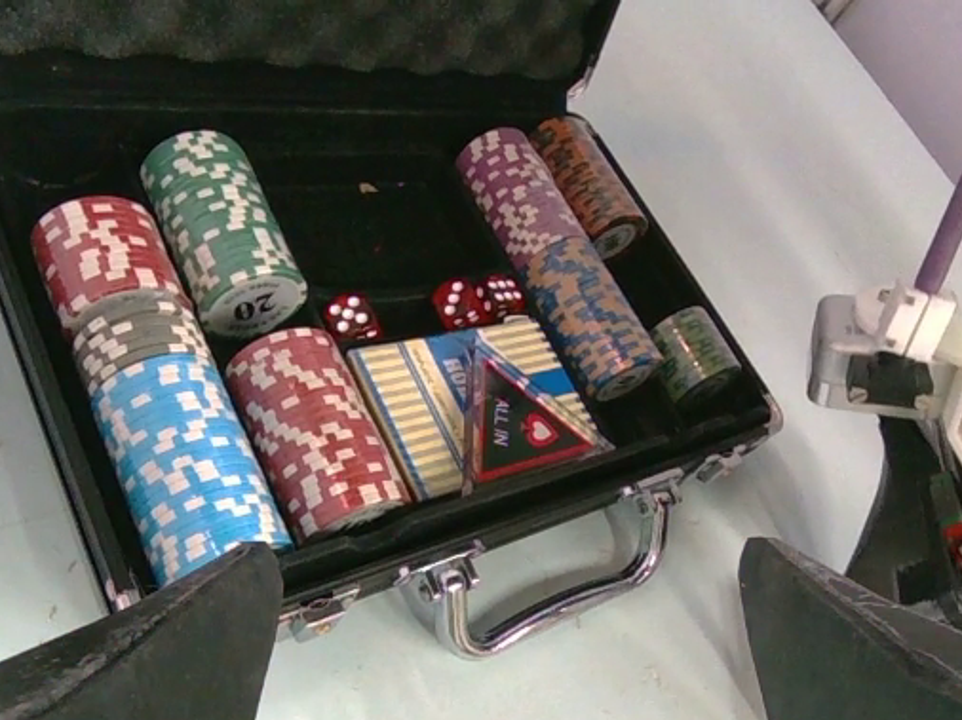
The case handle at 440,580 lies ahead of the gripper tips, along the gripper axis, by 6.0 centimeters.
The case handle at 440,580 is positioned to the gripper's left.
